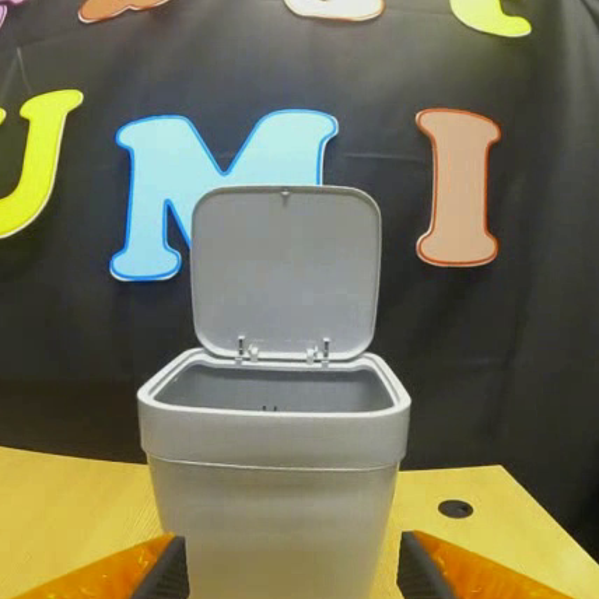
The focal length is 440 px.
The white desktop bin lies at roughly 26.9 centimeters from the camera.
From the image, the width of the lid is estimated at 18.4 centimeters.
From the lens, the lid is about 40.8 centimeters away.
